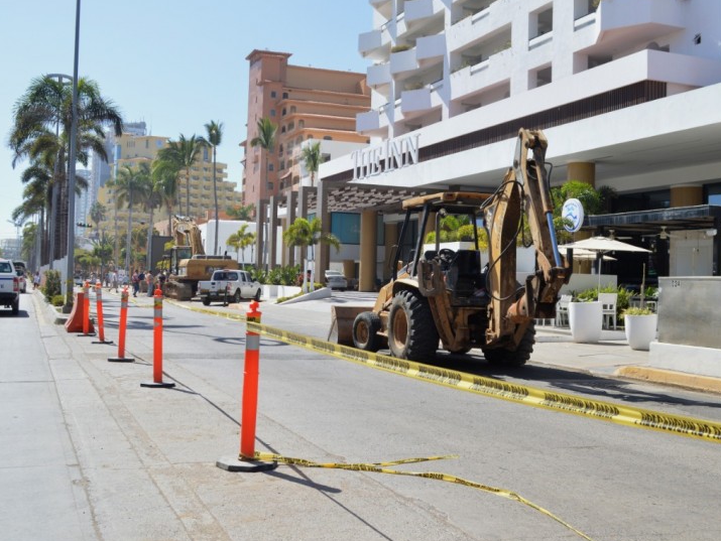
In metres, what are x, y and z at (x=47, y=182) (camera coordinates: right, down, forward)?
(-23.70, -6.66, 62.27)

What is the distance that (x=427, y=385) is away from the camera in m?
11.8

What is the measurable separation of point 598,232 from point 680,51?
40.1ft

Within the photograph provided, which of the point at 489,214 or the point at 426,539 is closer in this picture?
the point at 426,539

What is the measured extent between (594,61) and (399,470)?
117 ft

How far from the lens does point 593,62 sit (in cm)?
3850

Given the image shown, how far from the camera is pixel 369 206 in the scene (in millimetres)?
55447

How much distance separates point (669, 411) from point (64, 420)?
22.8ft

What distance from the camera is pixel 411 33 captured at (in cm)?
5616

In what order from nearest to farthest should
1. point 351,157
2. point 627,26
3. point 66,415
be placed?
point 66,415, point 627,26, point 351,157

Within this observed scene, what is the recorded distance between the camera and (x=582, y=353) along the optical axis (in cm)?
1717

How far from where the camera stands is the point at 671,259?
31.3 metres

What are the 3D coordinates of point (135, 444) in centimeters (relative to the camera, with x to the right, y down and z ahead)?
(-197, 153, 724)

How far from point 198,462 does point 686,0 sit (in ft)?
109

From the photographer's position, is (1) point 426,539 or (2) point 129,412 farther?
(2) point 129,412

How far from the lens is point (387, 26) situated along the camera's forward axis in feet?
191

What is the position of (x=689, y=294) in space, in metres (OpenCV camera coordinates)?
(5.28, 0.39, 13.19)

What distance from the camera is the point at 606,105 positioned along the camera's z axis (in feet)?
112

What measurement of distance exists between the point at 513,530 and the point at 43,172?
64.3 metres

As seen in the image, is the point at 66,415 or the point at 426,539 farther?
the point at 66,415

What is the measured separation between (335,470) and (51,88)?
41.3m

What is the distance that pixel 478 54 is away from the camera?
49.5m

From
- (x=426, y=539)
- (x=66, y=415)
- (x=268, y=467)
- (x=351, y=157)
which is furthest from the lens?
(x=351, y=157)
